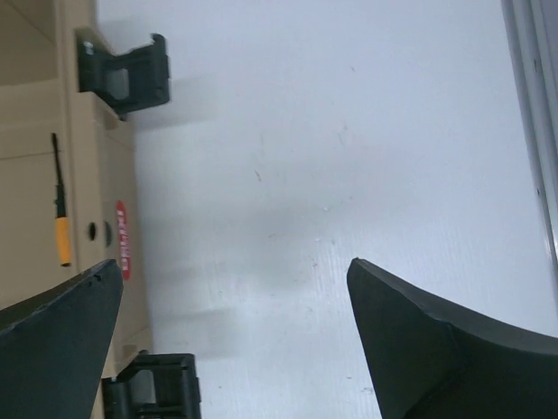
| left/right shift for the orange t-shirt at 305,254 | Not found. |
